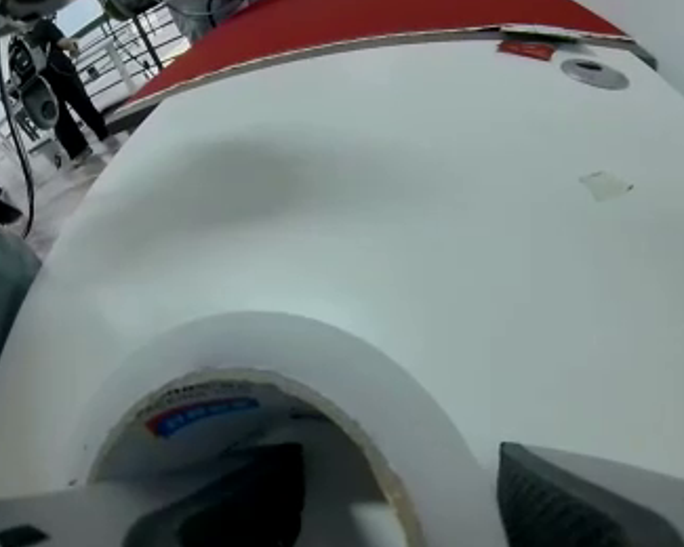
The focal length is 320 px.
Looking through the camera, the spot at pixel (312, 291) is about 6.1 inches away.
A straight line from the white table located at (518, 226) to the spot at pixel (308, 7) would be 28.5 inches long.
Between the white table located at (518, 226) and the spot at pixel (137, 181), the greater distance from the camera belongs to the spot at pixel (137, 181).
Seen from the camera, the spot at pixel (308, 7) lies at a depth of 23.1 inches.
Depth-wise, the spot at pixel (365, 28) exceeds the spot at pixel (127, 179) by 4.1 inches.
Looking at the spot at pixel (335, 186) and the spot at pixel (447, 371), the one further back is the spot at pixel (335, 186).
